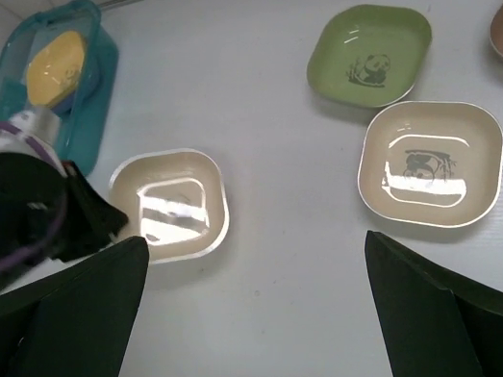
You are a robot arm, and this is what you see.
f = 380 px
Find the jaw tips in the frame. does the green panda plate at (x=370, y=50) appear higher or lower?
The green panda plate at (x=370, y=50) is higher in the frame.
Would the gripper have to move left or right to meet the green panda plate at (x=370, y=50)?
Pretty sure it's right.
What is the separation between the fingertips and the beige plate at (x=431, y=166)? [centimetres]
approx 35.0 cm
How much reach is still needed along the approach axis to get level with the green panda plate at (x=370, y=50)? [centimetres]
Looks like 39.3 cm.
